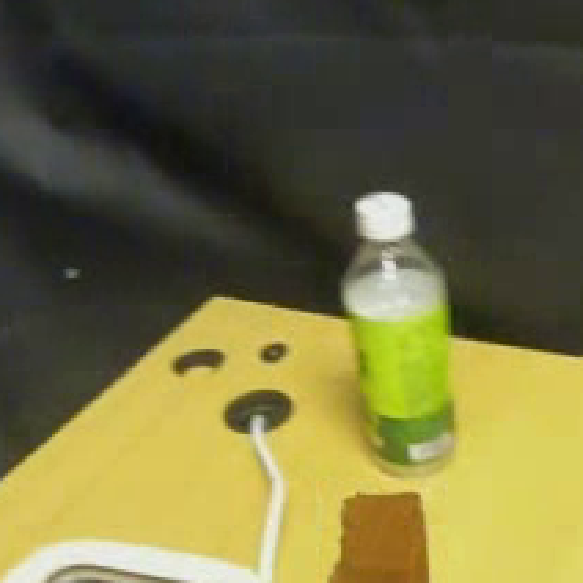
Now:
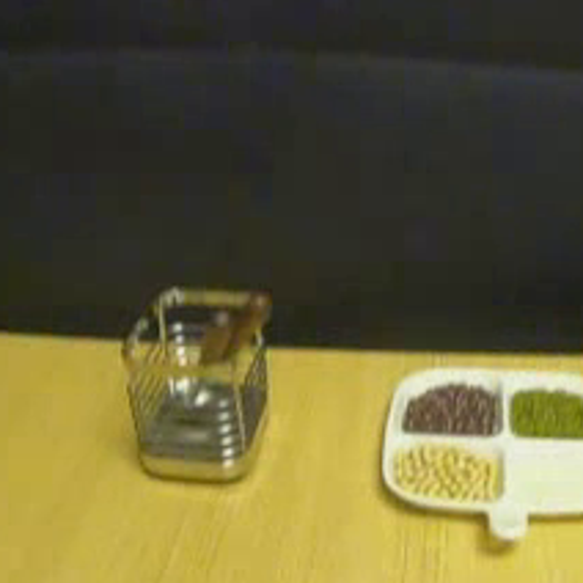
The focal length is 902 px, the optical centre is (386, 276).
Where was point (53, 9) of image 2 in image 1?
out of view
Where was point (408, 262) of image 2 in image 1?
out of view
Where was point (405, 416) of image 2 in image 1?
out of view
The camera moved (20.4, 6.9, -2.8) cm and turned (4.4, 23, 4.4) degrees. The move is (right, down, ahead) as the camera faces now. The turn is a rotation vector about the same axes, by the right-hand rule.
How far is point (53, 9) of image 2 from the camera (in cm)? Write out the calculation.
Same point in image 1: out of view, so can't triangulate
Depth by eye: about 64.7 cm
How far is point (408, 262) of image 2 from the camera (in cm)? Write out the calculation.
Same point in image 1: out of view, so can't triangulate
Depth by eye: about 74.3 cm
